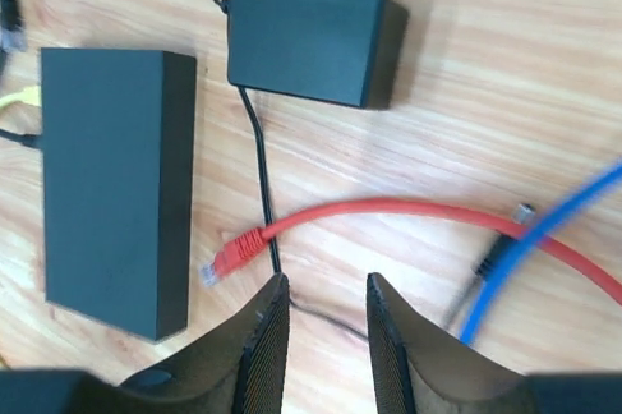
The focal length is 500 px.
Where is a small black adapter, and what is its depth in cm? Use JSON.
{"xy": [325, 45], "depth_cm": 19.6}
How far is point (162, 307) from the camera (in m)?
0.27
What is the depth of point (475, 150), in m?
0.21
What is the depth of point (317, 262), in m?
0.25
